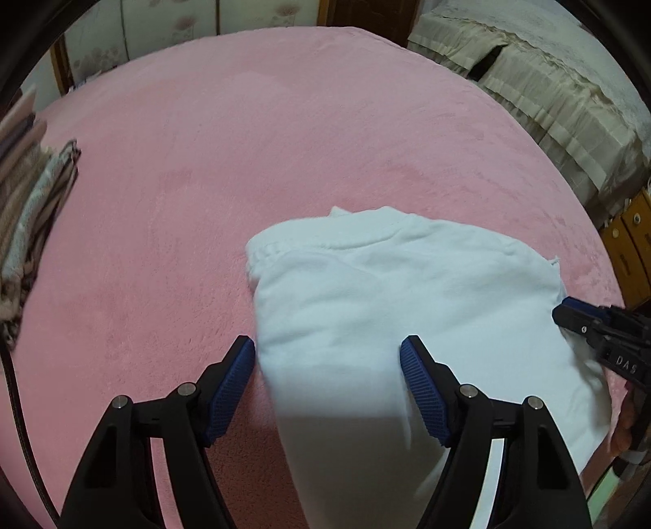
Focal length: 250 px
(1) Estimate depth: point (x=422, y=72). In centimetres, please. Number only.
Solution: 40.1
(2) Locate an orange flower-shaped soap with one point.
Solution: Not in frame.
